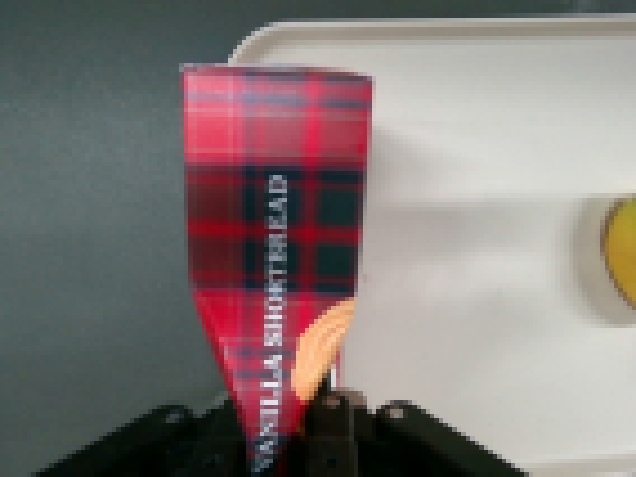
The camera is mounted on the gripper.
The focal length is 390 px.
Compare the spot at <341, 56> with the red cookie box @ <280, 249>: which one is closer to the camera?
red cookie box @ <280, 249>
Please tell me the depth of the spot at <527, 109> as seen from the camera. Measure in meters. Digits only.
0.210
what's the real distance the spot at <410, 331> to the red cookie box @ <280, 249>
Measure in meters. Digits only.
0.164
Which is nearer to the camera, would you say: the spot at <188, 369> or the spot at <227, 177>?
spot at <227, 177>
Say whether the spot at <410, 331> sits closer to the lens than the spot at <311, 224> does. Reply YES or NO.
NO
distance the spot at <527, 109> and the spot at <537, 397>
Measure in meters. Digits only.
0.174
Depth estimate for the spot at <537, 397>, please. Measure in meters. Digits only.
0.240
